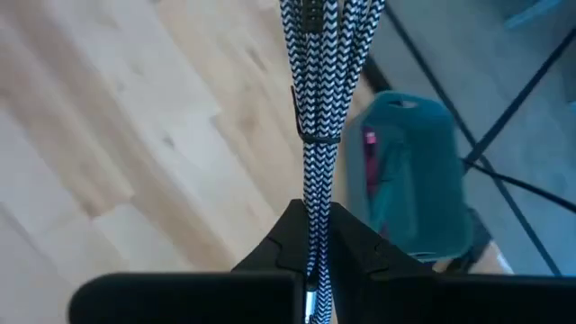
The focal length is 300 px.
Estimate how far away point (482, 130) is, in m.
2.035
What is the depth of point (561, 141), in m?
2.442
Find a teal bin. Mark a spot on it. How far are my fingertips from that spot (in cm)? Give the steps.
Where the fingertips would meet: pixel (316, 214), depth ≈ 10.9 cm
Teal bin: pixel (412, 211), depth ≈ 43.8 cm
Forward = object depth − fingertip depth = 43.8 − 10.9 = 32.9 cm
Right of the fingertips ≈ 17.5 cm
Down from the fingertips ≈ 5.2 cm
Distance = √(forward² + right² + down²) = √(32.9² + 17.5² + 5.2²) = 37.6 cm
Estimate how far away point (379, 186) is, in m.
0.411
